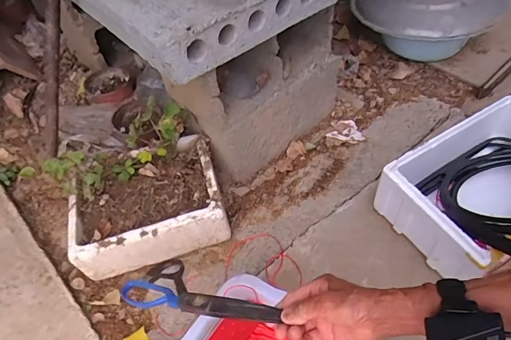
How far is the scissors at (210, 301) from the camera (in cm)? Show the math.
Opposite edges: (120, 291), (282, 310)
Actual size parallel to the image plane: about 22.3 cm
Size in pixels = sqrt((282 - 120)^2 + (310 - 291)^2) = 163 px
Focal length: about 410 px
Depth = focal length * actual size / size in pixels = 410 * 22.3 / 163 = 56.1 cm
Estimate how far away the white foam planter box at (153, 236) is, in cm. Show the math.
Opposite edges: (67, 238), (220, 189)
Actual size parallel to the image plane: about 35.0 cm
Size in pixels = sqrt((220 - 67)^2 + (238 - 189)^2) = 161 px
Depth = focal length * actual size / size in pixels = 410 * 35.0 / 161 = 89.1 cm
